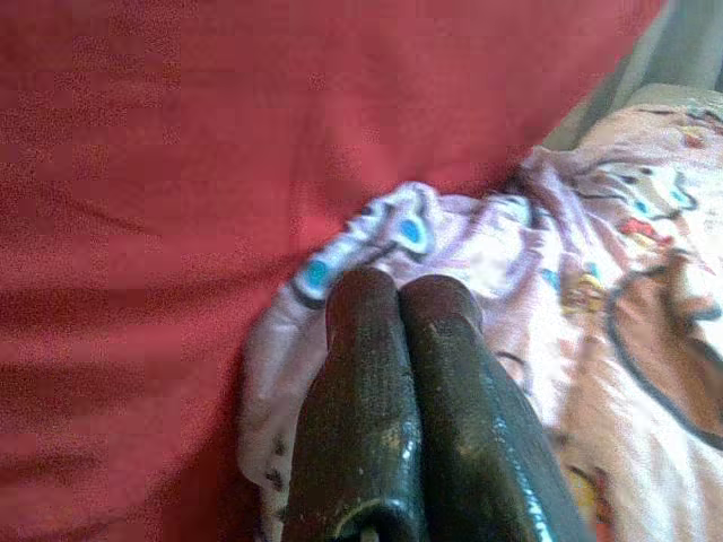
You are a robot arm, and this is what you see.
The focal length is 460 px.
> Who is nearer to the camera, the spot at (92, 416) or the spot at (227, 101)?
The spot at (227, 101).
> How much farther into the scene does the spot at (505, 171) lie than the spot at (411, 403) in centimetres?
~67.7 cm.
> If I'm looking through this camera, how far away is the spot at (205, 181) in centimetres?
~20.5 cm.
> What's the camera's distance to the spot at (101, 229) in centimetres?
~17.6 cm.
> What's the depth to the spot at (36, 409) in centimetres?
~21.4 cm.
